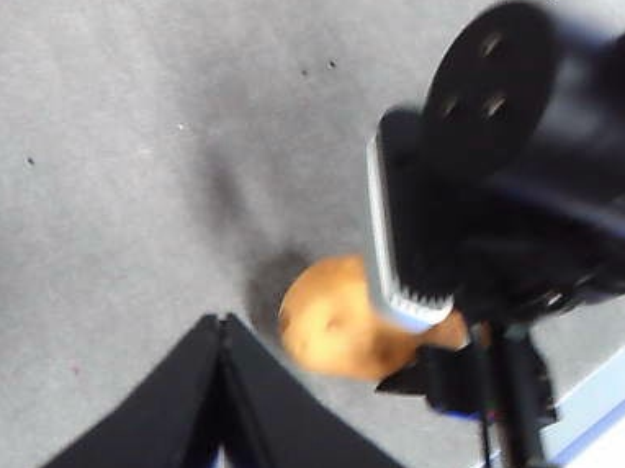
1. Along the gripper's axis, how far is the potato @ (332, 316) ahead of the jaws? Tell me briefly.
Around 21.2 cm to go.
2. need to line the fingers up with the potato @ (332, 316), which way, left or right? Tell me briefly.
Confirmed: right.
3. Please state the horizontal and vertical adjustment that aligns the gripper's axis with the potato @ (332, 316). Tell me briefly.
It's 5.5 cm to the right and 11.3 cm down.
